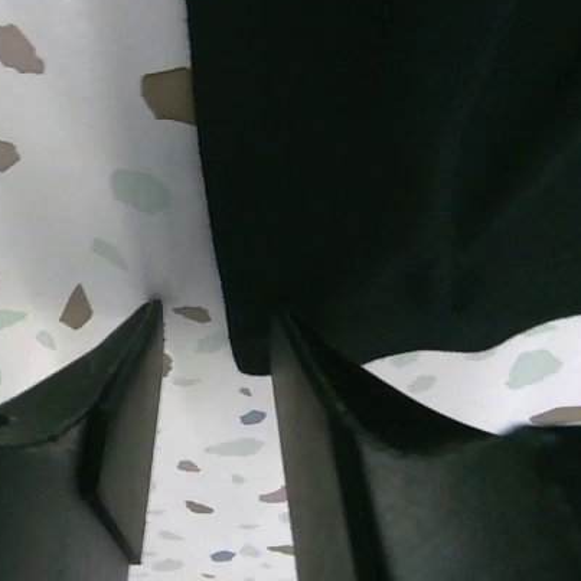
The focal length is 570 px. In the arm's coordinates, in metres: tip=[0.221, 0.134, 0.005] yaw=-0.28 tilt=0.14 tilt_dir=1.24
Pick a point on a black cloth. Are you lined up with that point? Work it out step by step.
Black cloth: pixel (431, 69)
Going straight down, the gripper lands at: (215, 308)
Offset right in the image ≈ 0.040 m
Offset up in the image ≈ 0.068 m
Image right, in the arm's axes = (cos(yaw), sin(yaw)) = (cos(-0.28), sin(-0.28)) = (0.961, -0.276)
Image up, in the arm's axes = (-sin(yaw), cos(yaw)) = (0.276, 0.961)
Move = offset right * image right + offset up * image up = 0.040 * (0.961, -0.276) + 0.068 * (0.276, 0.961) = (0.057, 0.054) m
New position = tip + move = (0.221, 0.134) + (0.057, 0.054) = (0.278, 0.188) m
Length of the move = sqrt(0.057^2 + 0.054^2) = 0.079 m
Lined up (within 0.02 m)? 0.079 >= 0.02, so no
